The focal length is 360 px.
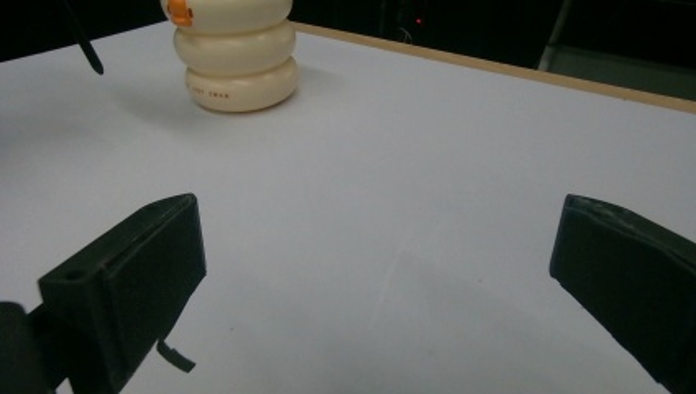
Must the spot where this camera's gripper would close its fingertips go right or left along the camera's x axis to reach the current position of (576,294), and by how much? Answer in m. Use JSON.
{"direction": "right", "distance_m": 0.045}

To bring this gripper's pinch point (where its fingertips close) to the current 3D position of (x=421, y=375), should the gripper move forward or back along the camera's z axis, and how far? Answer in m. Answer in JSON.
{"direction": "forward", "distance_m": 0.029}

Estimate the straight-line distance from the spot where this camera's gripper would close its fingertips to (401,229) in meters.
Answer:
0.095

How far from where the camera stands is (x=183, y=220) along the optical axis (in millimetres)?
78

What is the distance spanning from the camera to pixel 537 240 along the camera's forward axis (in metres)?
0.197

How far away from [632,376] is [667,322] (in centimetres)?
10.7

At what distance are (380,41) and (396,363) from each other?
48.8cm

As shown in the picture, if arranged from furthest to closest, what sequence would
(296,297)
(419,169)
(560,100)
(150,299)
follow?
(560,100) → (419,169) → (296,297) → (150,299)

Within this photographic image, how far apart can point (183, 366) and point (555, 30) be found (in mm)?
1684

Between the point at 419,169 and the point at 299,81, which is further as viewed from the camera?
the point at 299,81

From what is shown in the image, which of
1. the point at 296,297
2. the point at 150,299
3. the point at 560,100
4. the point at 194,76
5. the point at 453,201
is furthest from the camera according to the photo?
the point at 560,100

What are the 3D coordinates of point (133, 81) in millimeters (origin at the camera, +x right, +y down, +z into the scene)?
(-218, -120, 362)

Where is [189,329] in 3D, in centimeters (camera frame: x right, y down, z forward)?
(-6.9, 5.8, 15.6)

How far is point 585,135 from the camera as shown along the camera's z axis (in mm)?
285

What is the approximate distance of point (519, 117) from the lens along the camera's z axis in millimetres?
307

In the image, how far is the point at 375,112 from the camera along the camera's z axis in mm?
313

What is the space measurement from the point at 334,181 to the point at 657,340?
0.616 feet

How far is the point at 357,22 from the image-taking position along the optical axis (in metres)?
1.578

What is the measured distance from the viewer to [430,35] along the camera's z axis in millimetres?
1848

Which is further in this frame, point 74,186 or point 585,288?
point 74,186

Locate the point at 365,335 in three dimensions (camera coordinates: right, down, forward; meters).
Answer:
(0.008, 0.060, 0.154)

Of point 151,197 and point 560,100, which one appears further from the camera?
point 560,100

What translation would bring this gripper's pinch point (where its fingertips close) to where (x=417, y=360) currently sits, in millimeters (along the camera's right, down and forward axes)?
(20, 58, 33)

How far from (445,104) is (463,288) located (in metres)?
0.202

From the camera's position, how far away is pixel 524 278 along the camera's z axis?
0.583 feet

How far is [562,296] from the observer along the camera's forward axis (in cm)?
16.9

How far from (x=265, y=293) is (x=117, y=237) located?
4.35 inches
